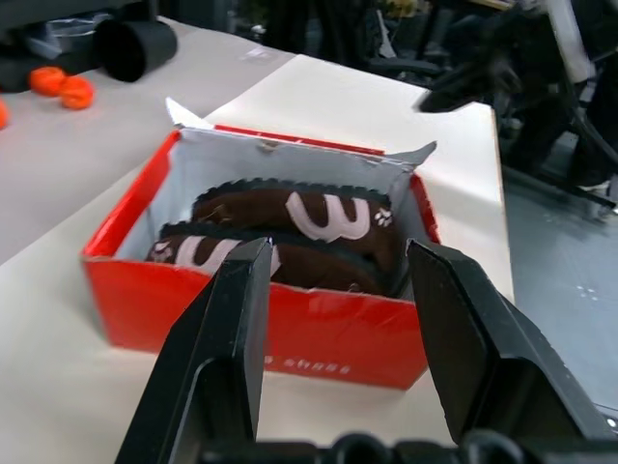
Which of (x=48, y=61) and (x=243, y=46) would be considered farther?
(x=243, y=46)

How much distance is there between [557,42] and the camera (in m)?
0.247

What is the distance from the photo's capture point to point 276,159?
11.20 inches

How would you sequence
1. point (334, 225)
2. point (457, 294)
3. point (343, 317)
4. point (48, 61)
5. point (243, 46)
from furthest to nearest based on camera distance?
point (243, 46), point (48, 61), point (334, 225), point (343, 317), point (457, 294)

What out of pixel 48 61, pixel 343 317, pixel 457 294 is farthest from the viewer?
pixel 48 61

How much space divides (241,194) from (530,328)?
0.215 metres

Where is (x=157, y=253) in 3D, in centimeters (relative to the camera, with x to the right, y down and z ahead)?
(-8.5, 1.2, 21.8)

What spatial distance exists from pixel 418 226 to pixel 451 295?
0.619 feet

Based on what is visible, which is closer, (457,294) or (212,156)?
(457,294)

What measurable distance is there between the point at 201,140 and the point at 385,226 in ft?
0.480

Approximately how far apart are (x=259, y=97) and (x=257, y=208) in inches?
13.49

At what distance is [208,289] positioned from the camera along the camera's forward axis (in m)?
0.074

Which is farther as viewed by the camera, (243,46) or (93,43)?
(243,46)

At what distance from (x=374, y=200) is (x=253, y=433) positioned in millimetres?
220

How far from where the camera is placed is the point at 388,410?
0.231m

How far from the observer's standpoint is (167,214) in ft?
0.874

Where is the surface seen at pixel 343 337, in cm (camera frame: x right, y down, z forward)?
(2.0, 5.7, 20.5)

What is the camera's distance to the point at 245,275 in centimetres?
7.5

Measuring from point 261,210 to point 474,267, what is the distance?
0.626 ft

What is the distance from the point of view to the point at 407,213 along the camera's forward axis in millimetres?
275

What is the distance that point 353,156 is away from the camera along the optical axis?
0.281 meters

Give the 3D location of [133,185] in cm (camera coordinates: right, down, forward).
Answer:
(-10.2, -2.8, 22.4)

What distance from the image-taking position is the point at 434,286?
0.083 metres
